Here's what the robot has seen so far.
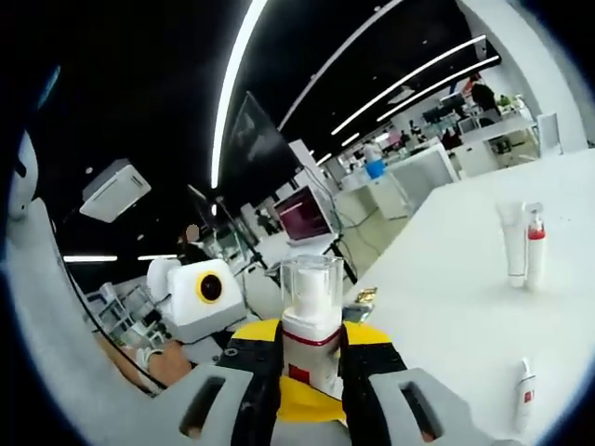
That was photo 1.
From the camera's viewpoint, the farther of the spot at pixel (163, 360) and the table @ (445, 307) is the table @ (445, 307).
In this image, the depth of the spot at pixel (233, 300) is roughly 159 millimetres.
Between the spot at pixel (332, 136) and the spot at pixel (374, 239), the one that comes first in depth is the spot at pixel (374, 239).
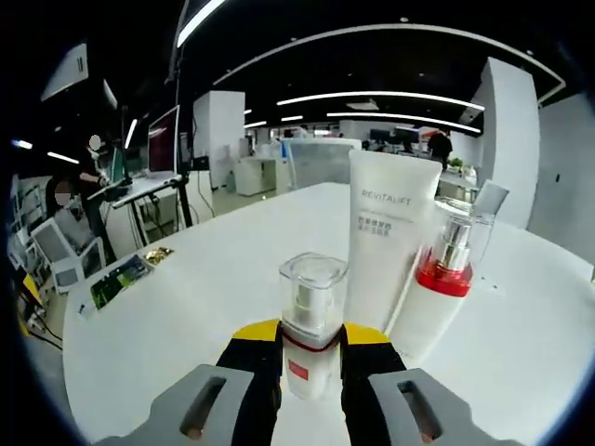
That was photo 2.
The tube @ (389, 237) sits 114 millimetres from the camera.
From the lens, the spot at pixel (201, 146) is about 3743 millimetres away.
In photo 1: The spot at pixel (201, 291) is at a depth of 136 millimetres.
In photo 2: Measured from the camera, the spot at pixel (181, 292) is 248 millimetres away.
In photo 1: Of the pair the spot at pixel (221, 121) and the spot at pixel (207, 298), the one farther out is the spot at pixel (221, 121).
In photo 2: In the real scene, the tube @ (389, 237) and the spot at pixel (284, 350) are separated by 92 millimetres, point to point.
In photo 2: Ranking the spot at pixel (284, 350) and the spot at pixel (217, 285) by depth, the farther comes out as the spot at pixel (217, 285).
